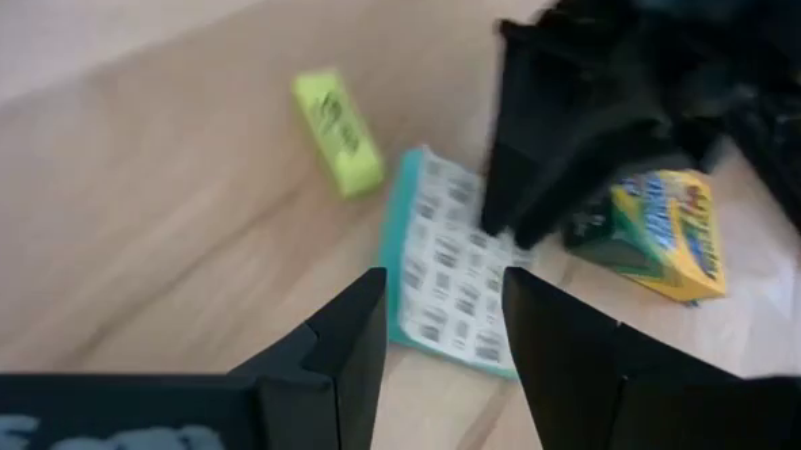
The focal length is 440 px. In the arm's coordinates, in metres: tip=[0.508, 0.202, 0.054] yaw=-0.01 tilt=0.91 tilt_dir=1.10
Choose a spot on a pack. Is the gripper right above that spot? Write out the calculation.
Pack: at (447, 281)
Where the gripper would land: (353, 318)
Gap right in the picture ≈ 0.040 m
Gap up in the picture ≈ 0.018 m
Picture right, in the arm's axes = (cos(yaw), sin(yaw)) = (cos(-0.01), sin(-0.01)) = (1.000, -0.010)
Picture up, in the arm's axes = (-sin(yaw), cos(yaw)) = (0.010, 1.000)
Move = gap right * picture right + gap up * picture up = 0.040 * (1.000, -0.010) + 0.018 * (0.010, 1.000) = (0.040, 0.018) m
New position = tip + move = (0.508, 0.202) + (0.040, 0.018) = (0.548, 0.220) m
Distance to move = sqrt(0.040^2 + 0.018^2) = 0.044 m
Lined up (within 0.02 m)? 0.044 >= 0.02, so no
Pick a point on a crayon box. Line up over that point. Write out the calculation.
Crayon box: at (664, 235)
Where the gripper would land: (353, 318)
Gap right in the picture ≈ 0.158 m
Gap up in the picture ≈ 0.052 m
Picture right, in the arm's axes = (cos(yaw), sin(yaw)) = (cos(-0.01), sin(-0.01)) = (1.000, -0.010)
Picture up, in the arm's axes = (-sin(yaw), cos(yaw)) = (0.010, 1.000)
Move = gap right * picture right + gap up * picture up = 0.158 * (1.000, -0.010) + 0.052 * (0.010, 1.000) = (0.159, 0.050) m
New position = tip + move = (0.508, 0.202) + (0.159, 0.050) = (0.667, 0.252) m
Distance to move = sqrt(0.159^2 + 0.050^2) = 0.167 m
Lined up before the move (within 0.02 m)? 0.167 >= 0.02, so no
